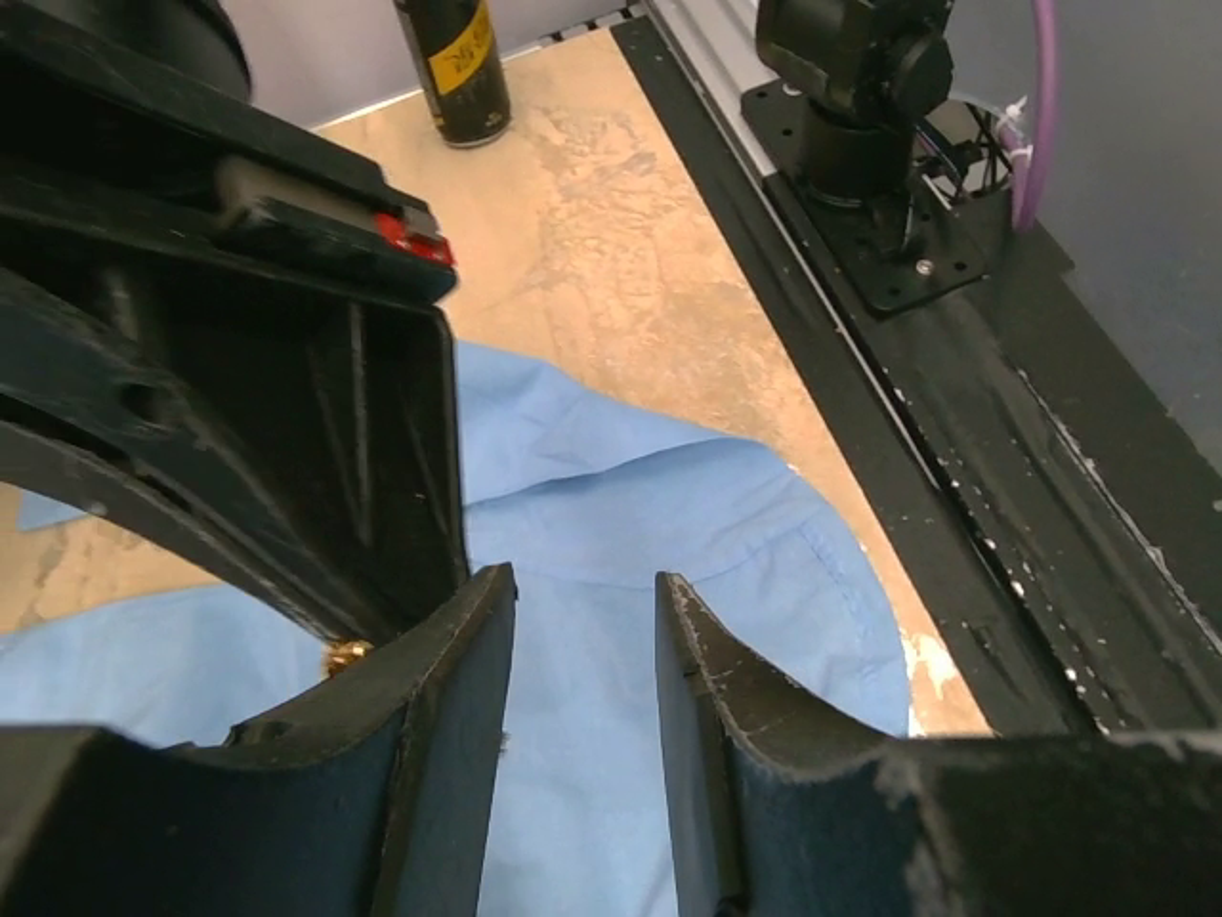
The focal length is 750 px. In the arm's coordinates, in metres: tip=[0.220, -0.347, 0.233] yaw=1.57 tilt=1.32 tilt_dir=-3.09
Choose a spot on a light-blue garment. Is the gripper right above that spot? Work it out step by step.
Light-blue garment: at (600, 495)
Spot straight below the gripper: (694, 730)
Offset right in the image ≈ -0.042 m
Offset up in the image ≈ 0.115 m
Image right, in the arm's axes = (cos(yaw), sin(yaw)) = (cos(1.57), sin(1.57)) = (0.001, 1.000)
Image up, in the arm's axes = (-sin(yaw), cos(yaw)) = (-1.000, 0.001)
Move = offset right × image right + offset up × image up = -0.042 × (0.001, 1.000) + 0.115 × (-1.000, 0.001) = (-0.115, -0.042) m
Goal = tip + move = (0.220, -0.347) + (-0.115, -0.042) = (0.105, -0.389) m
Distance to move = √((-0.115)² + (-0.042)²) = 0.122 m
Lined up (within 0.02 m)? 0.122 ≥ 0.02, so no
